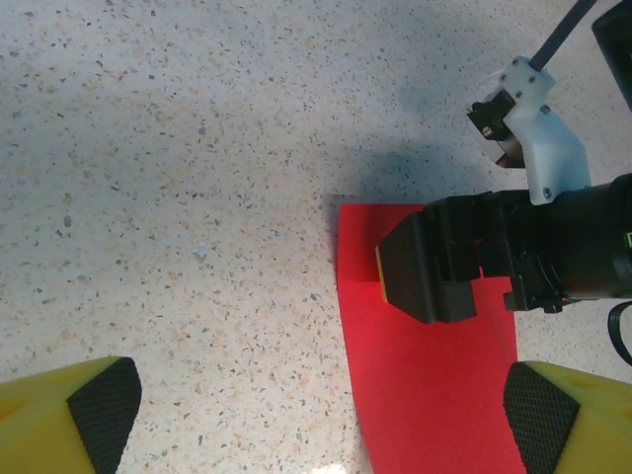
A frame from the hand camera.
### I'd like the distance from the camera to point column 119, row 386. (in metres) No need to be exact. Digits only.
0.09

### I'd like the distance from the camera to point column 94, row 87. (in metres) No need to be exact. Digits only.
0.20

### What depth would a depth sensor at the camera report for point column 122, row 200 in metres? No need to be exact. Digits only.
0.19

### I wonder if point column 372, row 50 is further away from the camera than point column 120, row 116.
yes

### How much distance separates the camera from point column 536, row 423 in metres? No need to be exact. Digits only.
0.08

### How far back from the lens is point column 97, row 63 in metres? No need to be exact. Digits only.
0.20

